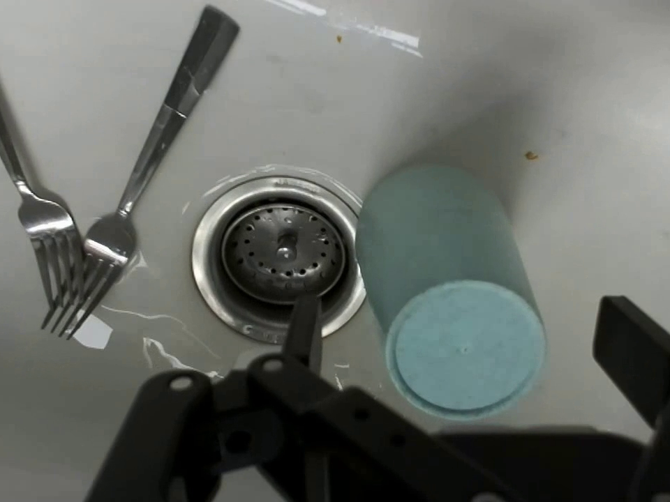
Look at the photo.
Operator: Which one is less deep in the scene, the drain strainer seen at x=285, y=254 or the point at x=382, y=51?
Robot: the point at x=382, y=51
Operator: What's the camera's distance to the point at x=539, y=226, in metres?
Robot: 0.328 metres
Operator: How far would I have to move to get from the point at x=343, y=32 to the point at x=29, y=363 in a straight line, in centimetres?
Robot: 30.5 centimetres
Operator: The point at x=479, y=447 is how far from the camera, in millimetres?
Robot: 89 millimetres
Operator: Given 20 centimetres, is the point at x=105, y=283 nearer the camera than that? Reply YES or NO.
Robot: NO
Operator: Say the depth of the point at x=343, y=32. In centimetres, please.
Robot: 29.1 centimetres
